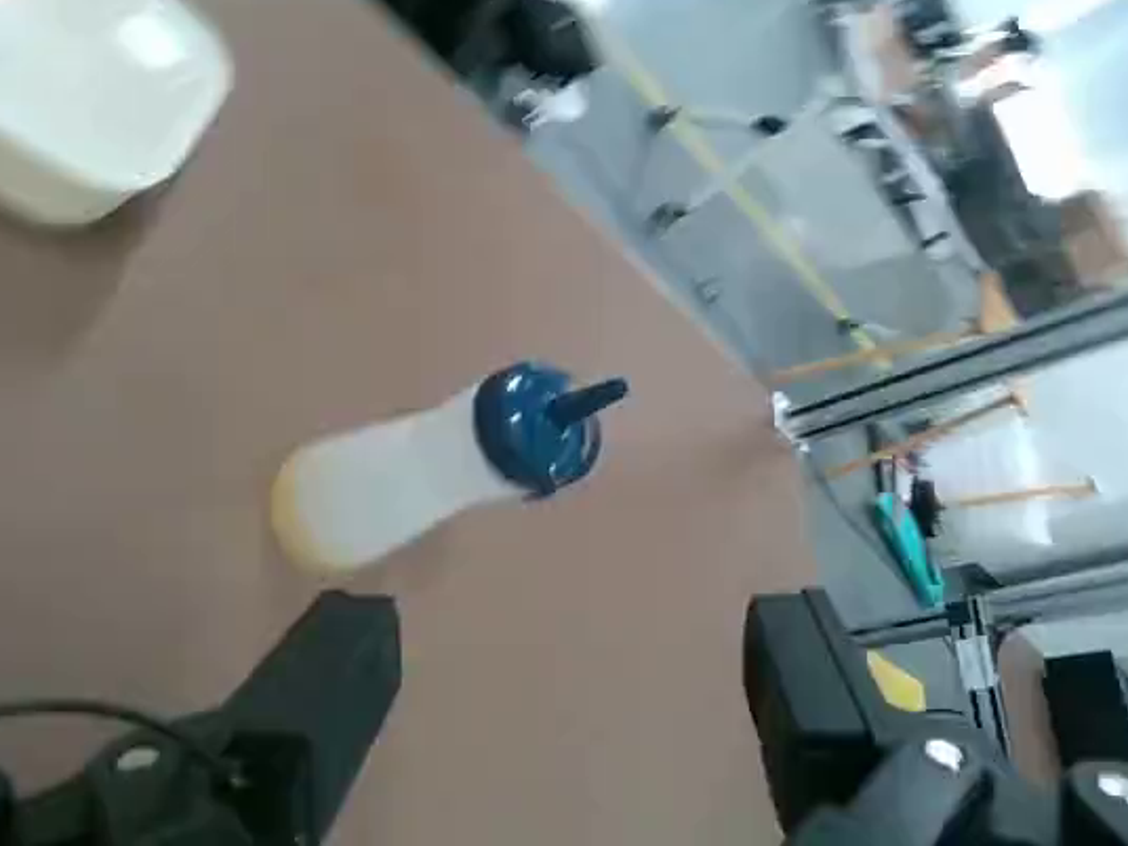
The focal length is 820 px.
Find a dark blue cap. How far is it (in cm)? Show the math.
Pixel: (535, 426)
Edges: (531, 492), (556, 368)
Size in pixels = sqrt((556 - 531)^2 + (492 - 368)^2) = 126 px
Actual size: about 5.6 cm
Distance = focal length * actual size / size in pixels = 820 * 5.6 / 126 = 36.4 cm
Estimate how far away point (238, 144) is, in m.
0.467
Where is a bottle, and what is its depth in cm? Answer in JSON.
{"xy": [358, 493], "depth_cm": 37.7}
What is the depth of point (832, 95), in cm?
245.9
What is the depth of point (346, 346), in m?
0.479
